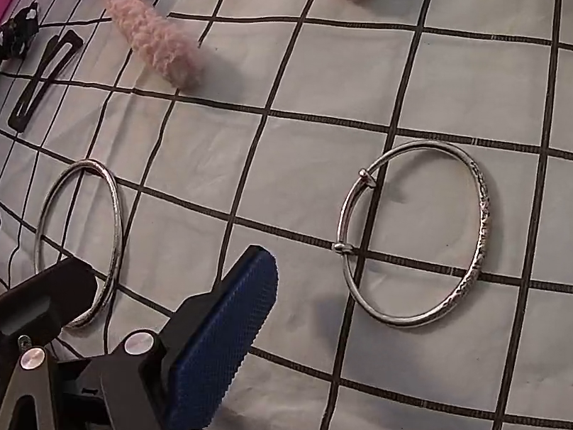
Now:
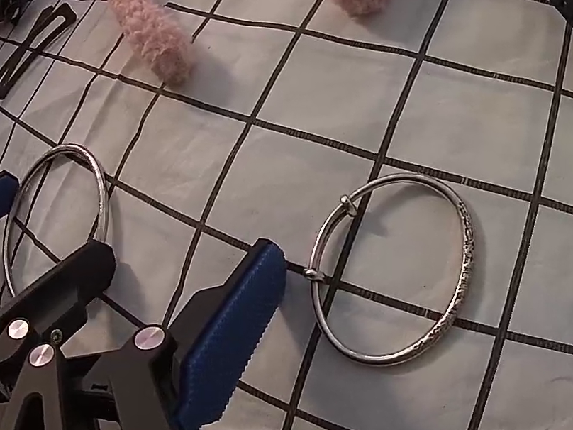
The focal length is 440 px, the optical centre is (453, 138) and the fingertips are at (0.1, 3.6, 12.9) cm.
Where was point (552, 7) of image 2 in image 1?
out of view
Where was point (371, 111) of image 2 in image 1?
[379, 86]
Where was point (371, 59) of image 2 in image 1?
[372, 37]
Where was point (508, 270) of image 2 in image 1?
[525, 221]
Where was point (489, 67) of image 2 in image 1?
[487, 30]
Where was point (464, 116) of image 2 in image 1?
[468, 79]
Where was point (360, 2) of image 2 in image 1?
out of view
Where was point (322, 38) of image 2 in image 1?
[323, 24]
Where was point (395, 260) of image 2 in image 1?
[417, 223]
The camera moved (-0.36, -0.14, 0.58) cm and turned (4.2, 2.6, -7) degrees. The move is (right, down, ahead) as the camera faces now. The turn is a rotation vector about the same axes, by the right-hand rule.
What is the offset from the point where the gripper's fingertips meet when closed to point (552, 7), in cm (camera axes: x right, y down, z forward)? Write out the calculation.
Match in image 1: out of view, so can't triangulate
Depth ≈ 15.7 cm
Right of the camera ≈ 3.7 cm
Down from the camera ≈ -4.9 cm
From the fingertips = (right, down, depth) - fingertips = (3.7, -4.9, 15.7) - (0.1, 3.6, 12.9) = (3.6, -8.5, 2.8) cm
Between the fingers? no
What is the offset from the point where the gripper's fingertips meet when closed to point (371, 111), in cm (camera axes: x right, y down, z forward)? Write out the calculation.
Match in image 1: (379, 86)
Lens distortion: small
Without the rotation = (379, 86) rotated by (-4.2, -2.6, 7) degrees = (364, 108)
Shift in x = 364 - 371 = -7 px, too small to triangulate
Depth ≈ 13.6 cm
Right of the camera = (x - centre x) · depth / focal length = (371 - 453) · 13.6 / 440 = -2.5 cm
Down from the camera = (y - centre y) · depth / focal length = (111 - 138) · 13.6 / 440 = -0.8 cm
From the fingertips = (right, down, depth) - fingertips = (-2.5, -0.8, 13.6) - (0.1, 3.6, 12.9) = (-2.6, -4.4, 0.7) cm
Between the fingers? no
